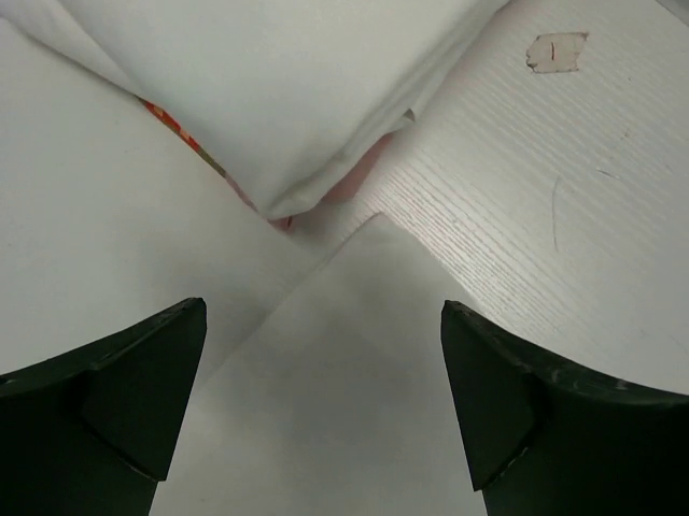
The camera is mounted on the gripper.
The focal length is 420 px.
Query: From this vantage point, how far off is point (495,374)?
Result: Approx. 9.7 cm
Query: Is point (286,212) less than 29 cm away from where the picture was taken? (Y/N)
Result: Y
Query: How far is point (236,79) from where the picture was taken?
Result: Approx. 13.4 cm
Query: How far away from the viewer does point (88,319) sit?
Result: Approx. 25.3 cm
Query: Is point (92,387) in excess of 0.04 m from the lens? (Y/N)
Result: Y
